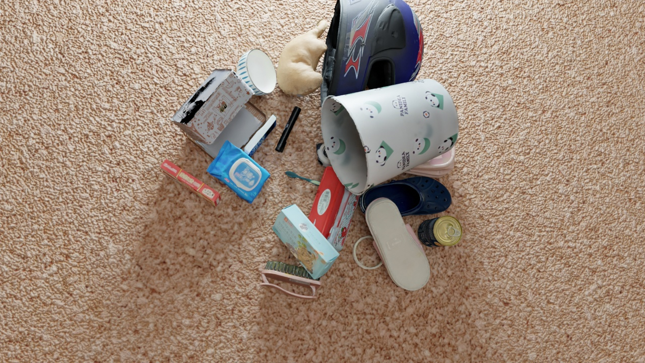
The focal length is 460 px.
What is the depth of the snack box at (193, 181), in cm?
111.9
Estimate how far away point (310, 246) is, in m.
1.08
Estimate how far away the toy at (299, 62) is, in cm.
121.4
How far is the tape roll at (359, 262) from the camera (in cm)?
118.9
